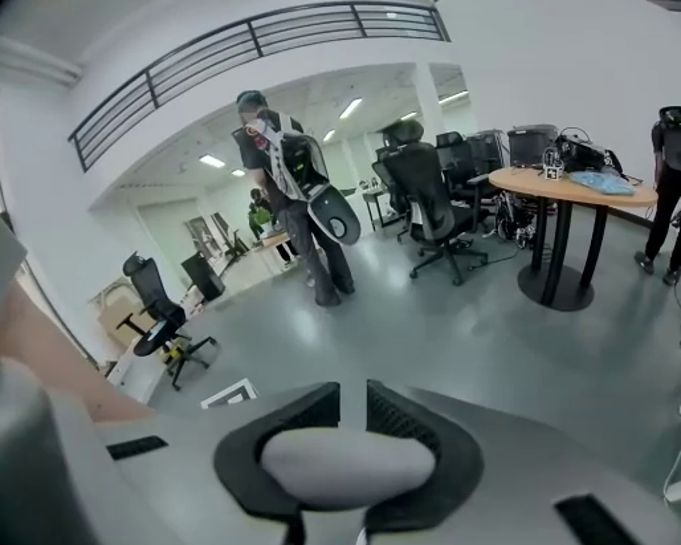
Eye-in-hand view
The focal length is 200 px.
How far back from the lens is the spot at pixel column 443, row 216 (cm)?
127.3 cm.
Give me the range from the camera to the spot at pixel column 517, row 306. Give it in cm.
103.5 cm.
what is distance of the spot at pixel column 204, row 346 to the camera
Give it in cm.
202.7 cm.
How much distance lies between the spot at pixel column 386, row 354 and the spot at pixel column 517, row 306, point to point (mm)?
933 mm.
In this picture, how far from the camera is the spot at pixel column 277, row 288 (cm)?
265.3 cm.
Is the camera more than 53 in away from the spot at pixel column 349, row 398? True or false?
False.
